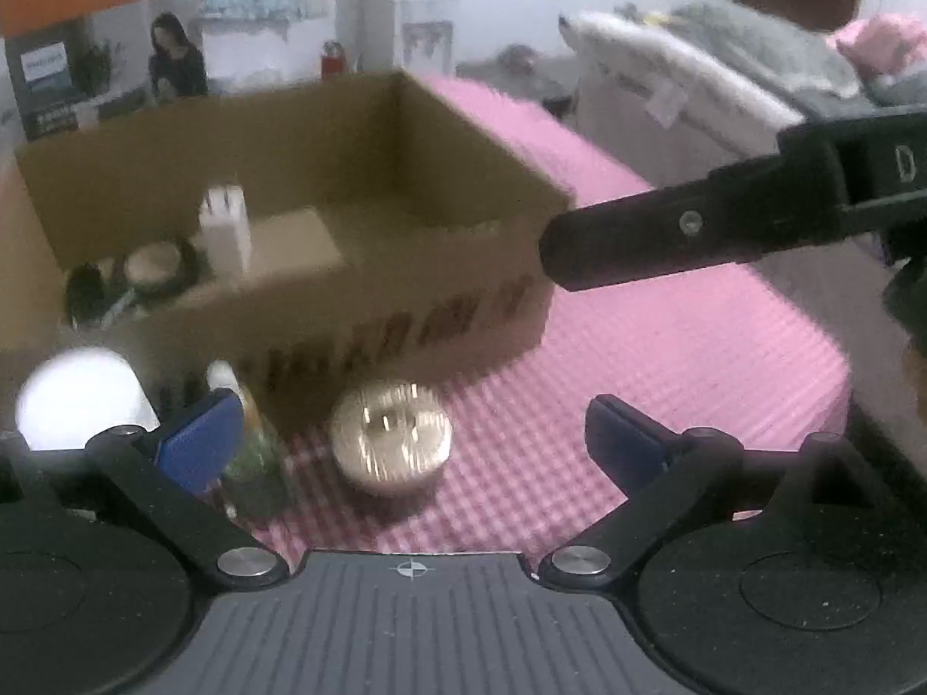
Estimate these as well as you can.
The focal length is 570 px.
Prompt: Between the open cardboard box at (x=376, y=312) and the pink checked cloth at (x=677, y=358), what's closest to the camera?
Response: the open cardboard box

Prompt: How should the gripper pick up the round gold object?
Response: Grip it gently by opposite sides.

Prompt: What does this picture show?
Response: A gripper is reaching toward a table with a pink checked cloth, where an open cardboard box holds a few items and several small objects stand in front of it.

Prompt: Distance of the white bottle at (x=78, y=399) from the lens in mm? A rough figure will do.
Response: 175mm

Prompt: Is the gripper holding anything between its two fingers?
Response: No, nothing is held between the fingers.

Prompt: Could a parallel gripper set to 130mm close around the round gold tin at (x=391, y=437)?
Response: yes

